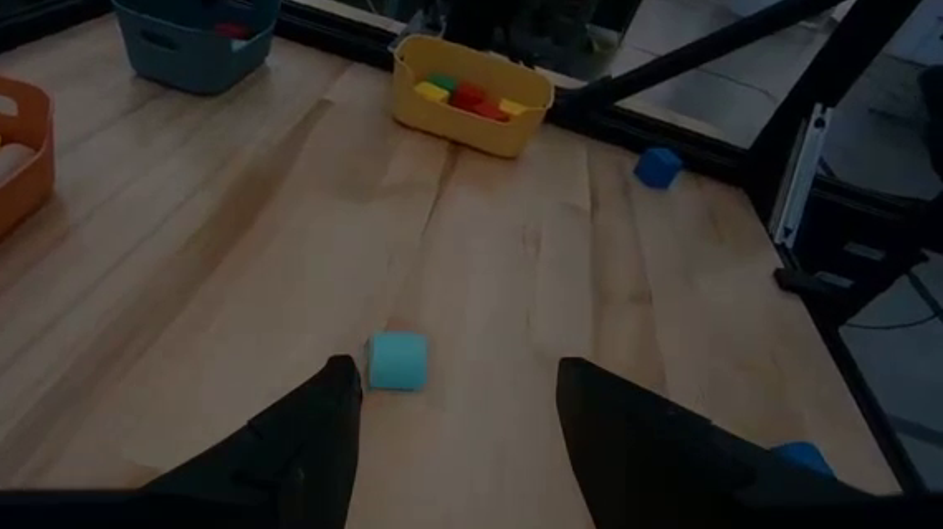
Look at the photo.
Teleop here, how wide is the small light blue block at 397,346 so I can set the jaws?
The small light blue block at 397,346: about 3.0 centimetres.

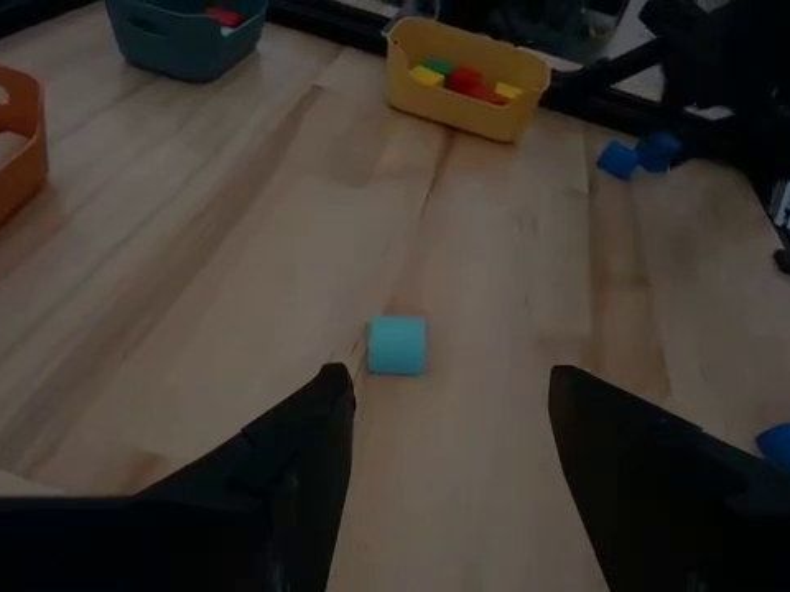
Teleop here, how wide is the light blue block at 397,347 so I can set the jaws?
The light blue block at 397,347: about 3.0 centimetres.

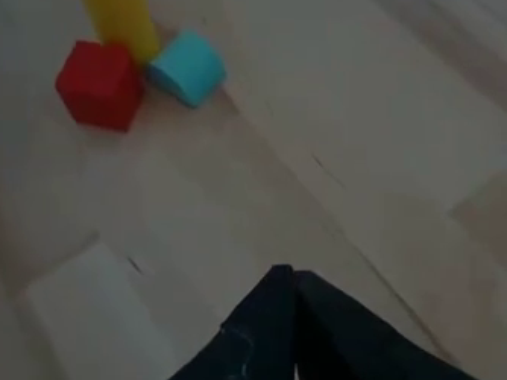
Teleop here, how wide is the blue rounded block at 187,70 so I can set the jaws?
The blue rounded block at 187,70: about 3.3 centimetres.

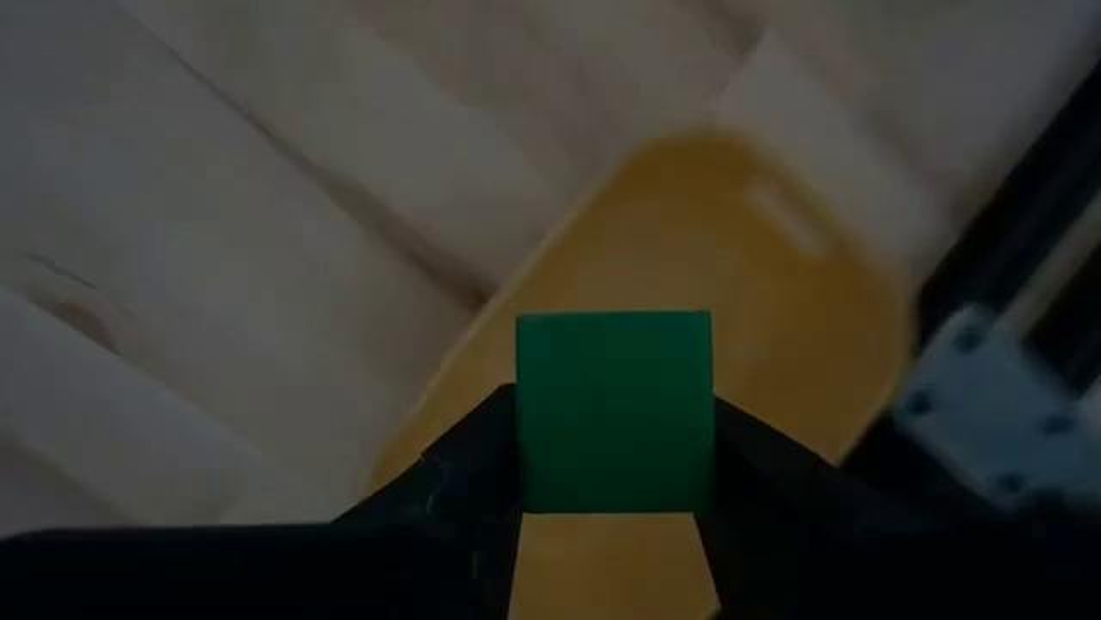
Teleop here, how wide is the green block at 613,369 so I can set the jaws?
The green block at 613,369: about 2.9 centimetres.

